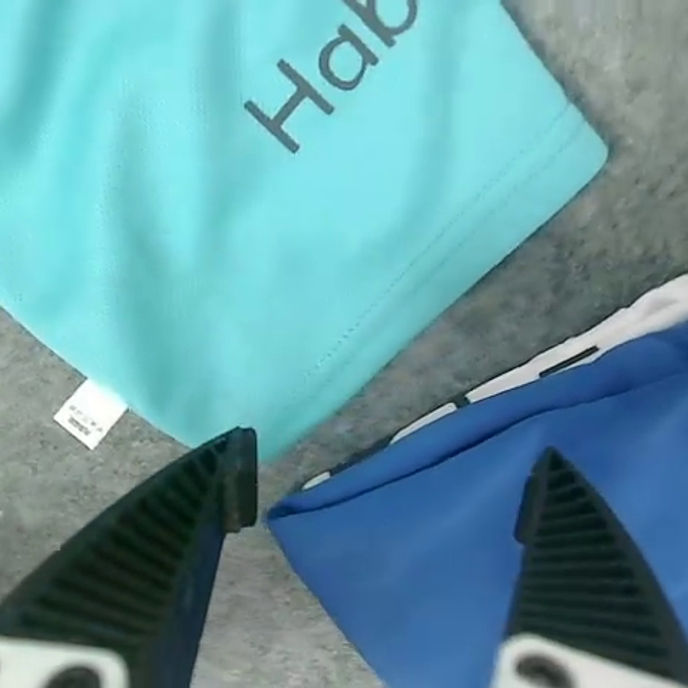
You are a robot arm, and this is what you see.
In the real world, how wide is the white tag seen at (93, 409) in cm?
1.6
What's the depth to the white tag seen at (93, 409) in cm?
21.1
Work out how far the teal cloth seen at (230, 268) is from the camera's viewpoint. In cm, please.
19.6
